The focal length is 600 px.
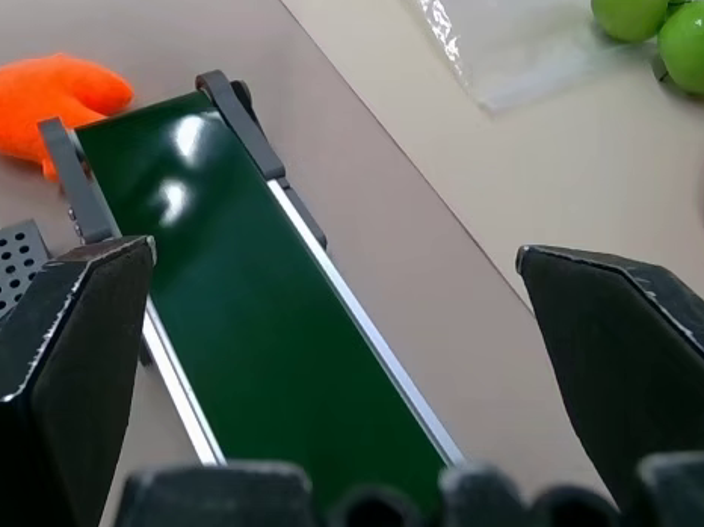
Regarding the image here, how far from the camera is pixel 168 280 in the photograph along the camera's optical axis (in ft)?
0.862

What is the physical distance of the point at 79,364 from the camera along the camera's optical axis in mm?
66

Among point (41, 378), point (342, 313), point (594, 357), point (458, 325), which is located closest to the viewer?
point (41, 378)

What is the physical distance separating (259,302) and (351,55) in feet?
0.880

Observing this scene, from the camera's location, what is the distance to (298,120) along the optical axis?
416mm

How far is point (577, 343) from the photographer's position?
0.090m

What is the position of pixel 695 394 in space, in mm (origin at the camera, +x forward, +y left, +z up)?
(67, -36, -14)

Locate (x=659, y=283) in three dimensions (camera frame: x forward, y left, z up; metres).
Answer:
(0.077, -0.037, -0.002)

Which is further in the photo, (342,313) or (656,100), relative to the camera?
(656,100)

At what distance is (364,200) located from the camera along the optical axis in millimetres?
386

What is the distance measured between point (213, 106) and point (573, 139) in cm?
25.7

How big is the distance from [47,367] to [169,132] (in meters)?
0.277

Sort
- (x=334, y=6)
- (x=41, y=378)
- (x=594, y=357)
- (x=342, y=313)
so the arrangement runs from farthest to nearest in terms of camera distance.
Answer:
(x=334, y=6)
(x=342, y=313)
(x=594, y=357)
(x=41, y=378)

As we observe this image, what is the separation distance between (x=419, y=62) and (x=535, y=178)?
0.427 feet

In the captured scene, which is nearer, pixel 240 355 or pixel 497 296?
pixel 240 355

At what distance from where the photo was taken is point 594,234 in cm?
39.2

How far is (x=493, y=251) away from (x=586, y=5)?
0.275m

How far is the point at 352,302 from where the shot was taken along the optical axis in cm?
26.6

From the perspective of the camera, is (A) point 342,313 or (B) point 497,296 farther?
(B) point 497,296

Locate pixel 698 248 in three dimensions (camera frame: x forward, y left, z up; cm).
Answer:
(39.2, -21.3, 1.0)

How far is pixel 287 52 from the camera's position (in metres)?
0.451

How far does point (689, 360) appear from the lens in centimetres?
6.8

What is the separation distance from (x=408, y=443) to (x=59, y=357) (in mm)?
188
